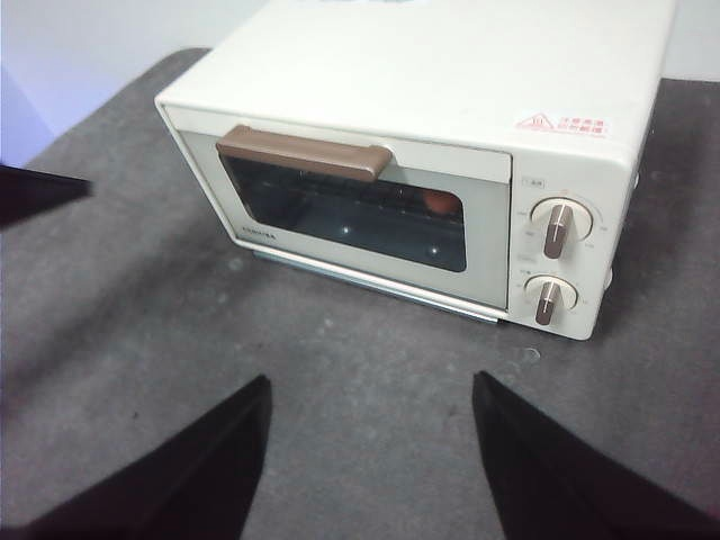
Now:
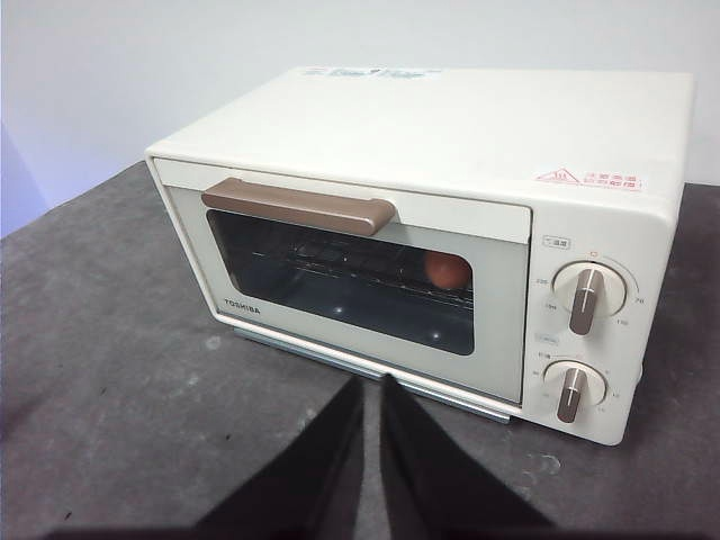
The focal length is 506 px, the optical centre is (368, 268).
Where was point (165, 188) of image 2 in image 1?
[178, 132]
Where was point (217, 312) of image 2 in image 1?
[236, 238]
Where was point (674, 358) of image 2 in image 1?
[646, 259]
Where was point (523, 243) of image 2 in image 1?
[505, 183]
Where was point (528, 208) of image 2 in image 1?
[508, 154]
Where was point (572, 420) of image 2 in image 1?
[547, 323]
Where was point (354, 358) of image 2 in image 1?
[363, 275]
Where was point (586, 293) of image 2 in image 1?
[557, 226]
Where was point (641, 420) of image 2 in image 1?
[611, 315]
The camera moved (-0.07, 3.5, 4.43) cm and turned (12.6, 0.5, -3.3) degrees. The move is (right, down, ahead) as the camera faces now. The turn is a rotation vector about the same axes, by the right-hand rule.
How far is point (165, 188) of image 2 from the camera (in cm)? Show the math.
Match in image 1: (178, 132)
Lens distortion: small
With the camera's turn undone = (178, 132) rotated by (-12.6, -0.5, 3.3) degrees = (185, 236)
Parallax in y = 236 - 188 = 48 px
Pixels from centre = 236 - 268 = -32 px
Depth = (focal length * move down - pixels from centre * move ahead) / parallax = (506 * 3.5 - (-32) * 4.43) / 48 = (1771 - (-141.76)) / 48 = 1912.76 / 48 = 39.8 cm
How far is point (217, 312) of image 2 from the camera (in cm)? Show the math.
Match in image 1: (236, 238)
Lens distortion: small
With the camera's turn undone = (236, 238) rotated by (-12.6, -0.5, 3.3) degrees = (229, 342)
Parallax in y = 342 - 312 = 30 px
Pixels from centre = 342 - 268 = 74 px
Depth = (focal length * move down - pixels from centre * move ahead) / parallax = (506 * 3.5 - 74 * 4.43) / 30 = (1771 - 327.82) / 30 = 1443.18 / 30 = 48.1 cm
